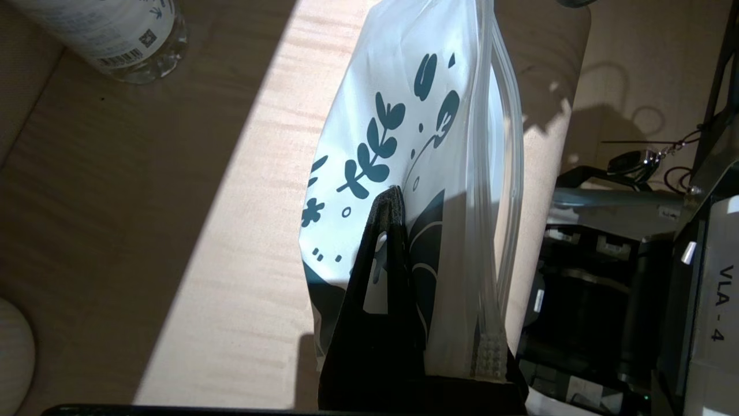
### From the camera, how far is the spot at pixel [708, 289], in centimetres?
31.2

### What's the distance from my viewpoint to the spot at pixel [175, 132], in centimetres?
25.0

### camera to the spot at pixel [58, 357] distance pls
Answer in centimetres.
22.2

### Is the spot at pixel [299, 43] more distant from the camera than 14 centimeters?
yes

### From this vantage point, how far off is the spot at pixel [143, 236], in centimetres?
23.6

